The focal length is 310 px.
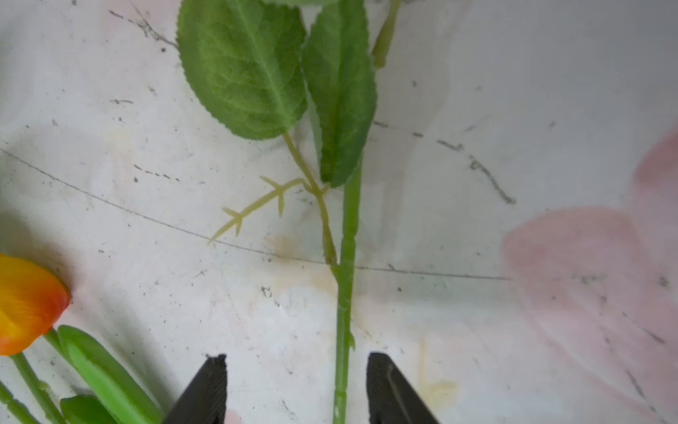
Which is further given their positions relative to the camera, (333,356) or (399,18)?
(333,356)

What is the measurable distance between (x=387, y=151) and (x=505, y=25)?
0.147 feet

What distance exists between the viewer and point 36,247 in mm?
138

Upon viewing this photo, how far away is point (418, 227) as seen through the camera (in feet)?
0.368

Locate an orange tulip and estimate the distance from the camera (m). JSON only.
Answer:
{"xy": [8, 300], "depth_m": 0.115}

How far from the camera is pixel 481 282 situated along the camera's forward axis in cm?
11.5

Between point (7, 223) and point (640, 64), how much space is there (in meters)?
0.254

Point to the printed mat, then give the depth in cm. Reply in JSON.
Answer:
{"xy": [480, 65], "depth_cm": 9.7}

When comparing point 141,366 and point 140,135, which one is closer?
point 140,135

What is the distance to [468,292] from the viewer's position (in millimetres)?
117

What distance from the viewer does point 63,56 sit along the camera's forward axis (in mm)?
109

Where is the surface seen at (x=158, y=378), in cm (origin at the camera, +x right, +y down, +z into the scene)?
(-9.1, 7.8, 14.9)

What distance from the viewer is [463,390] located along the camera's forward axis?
0.128 meters

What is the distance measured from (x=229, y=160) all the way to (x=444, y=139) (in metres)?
0.075

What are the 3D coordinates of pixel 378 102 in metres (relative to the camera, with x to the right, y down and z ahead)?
(0.012, -0.033, 0.102)

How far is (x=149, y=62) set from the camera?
106 millimetres

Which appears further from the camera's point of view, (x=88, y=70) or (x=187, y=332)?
(x=187, y=332)

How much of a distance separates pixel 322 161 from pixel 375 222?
0.108 ft

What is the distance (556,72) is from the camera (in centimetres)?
9.5
